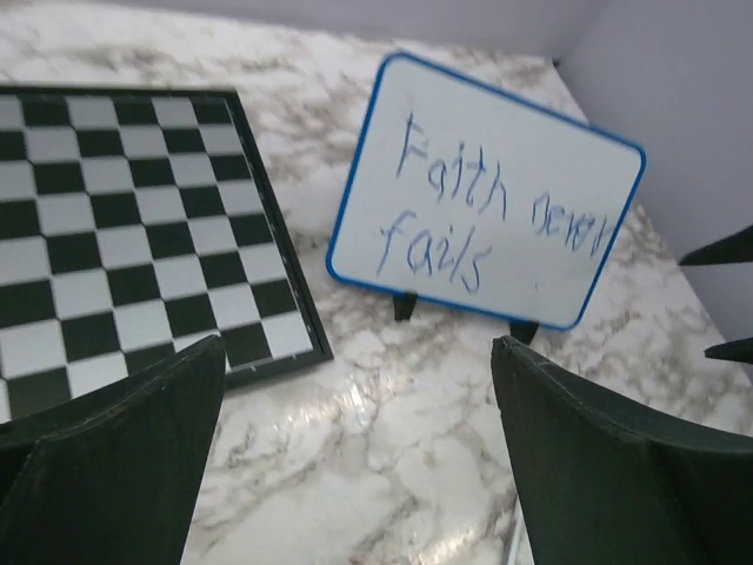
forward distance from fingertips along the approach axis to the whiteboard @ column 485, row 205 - 10.6 in
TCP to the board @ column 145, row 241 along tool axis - 7.7 in
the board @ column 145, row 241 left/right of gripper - left
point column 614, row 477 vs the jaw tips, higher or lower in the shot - lower
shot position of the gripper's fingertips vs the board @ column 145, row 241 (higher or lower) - lower
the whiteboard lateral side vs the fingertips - right
